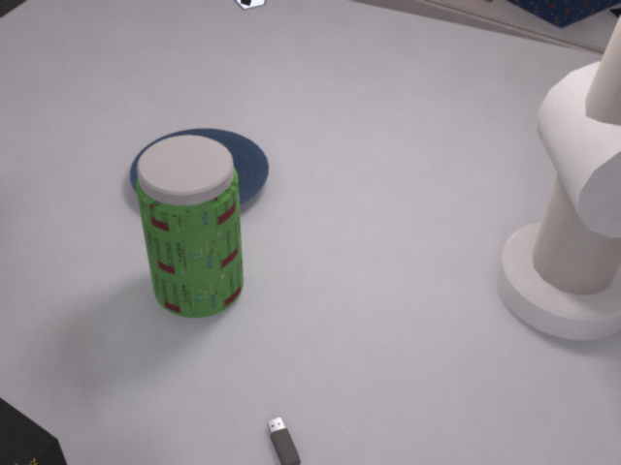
Can you measure the plug near <282, 443> to the jar near <191, 225> (inches)?
=> roughly 7.4 inches
Which of these two is further from the camera: point <76, 32>, the jar near <191, 225>?
=> Point <76, 32> sits farther back.
checking depth order, point <44, 462> or point <277, 395> nearer the camera?
=> It's point <44, 462>.
Depth estimate for the plug near <282, 443>, please. Give it in inches.
=> Estimated at 23.9 inches.
What depth would a depth sensor at the camera report for point <546, 172> (inches)?
=> About 34.6 inches from the camera.
